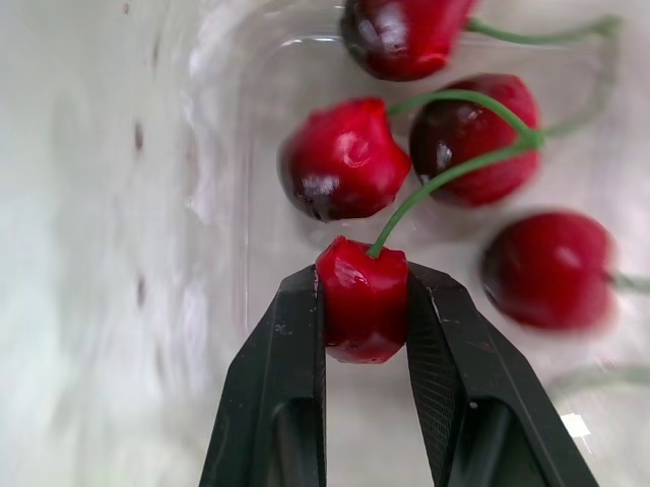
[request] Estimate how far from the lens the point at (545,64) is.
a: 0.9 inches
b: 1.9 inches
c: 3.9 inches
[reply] c
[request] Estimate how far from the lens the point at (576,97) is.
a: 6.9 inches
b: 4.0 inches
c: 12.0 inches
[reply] b
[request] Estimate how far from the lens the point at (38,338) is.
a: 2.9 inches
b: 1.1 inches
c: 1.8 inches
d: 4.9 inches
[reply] d
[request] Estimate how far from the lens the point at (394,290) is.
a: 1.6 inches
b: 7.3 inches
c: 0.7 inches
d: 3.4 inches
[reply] d
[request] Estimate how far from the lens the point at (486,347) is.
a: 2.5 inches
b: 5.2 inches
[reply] a
